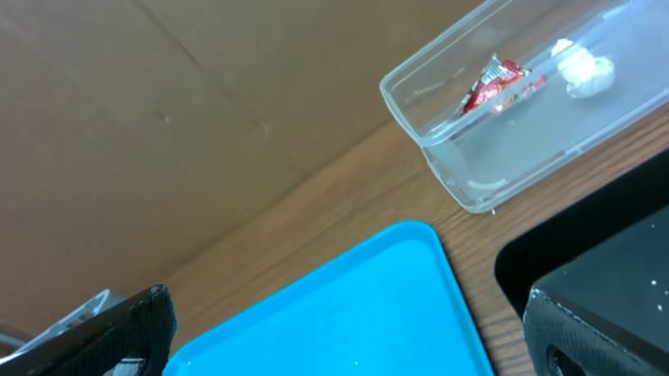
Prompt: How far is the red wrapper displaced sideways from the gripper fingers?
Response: About 18.5 cm to the right, I think.

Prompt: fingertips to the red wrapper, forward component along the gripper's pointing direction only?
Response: About 38.0 cm.

